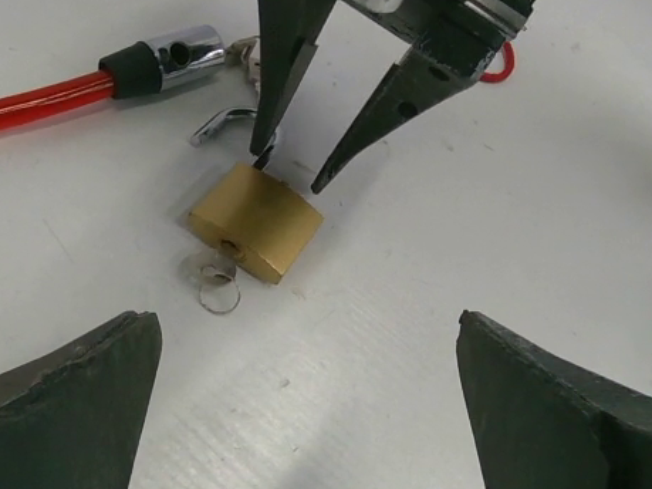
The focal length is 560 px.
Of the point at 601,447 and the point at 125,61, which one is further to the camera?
the point at 125,61

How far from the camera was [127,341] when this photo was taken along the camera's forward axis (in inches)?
4.84

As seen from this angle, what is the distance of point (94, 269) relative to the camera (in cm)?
21.8

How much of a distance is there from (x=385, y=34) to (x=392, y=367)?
0.758 ft

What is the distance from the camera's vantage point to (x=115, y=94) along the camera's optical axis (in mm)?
255

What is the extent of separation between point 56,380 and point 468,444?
0.188 m

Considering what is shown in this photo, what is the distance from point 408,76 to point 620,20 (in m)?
0.416

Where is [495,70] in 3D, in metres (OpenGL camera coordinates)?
(0.117, 0.121, -0.393)

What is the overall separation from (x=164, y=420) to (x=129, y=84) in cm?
15.0

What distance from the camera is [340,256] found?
26.4 centimetres

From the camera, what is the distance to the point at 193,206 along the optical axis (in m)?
0.250

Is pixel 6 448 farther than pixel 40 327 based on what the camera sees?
No

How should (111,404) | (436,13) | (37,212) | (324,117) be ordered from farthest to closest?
(324,117), (37,212), (436,13), (111,404)

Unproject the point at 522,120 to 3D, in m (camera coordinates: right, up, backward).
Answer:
(0.129, 0.082, -0.373)

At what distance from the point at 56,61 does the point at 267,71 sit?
11.9 cm

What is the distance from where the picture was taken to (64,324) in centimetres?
20.3

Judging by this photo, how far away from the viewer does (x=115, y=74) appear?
0.814 feet

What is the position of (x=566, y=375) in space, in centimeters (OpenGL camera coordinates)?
(4.2, -2.3, -9.9)

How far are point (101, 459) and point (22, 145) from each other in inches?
6.96

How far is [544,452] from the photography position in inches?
3.69

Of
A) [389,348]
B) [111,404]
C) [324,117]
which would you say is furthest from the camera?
[324,117]

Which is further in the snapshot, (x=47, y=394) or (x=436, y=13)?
(x=436, y=13)

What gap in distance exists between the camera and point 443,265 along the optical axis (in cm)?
28.3
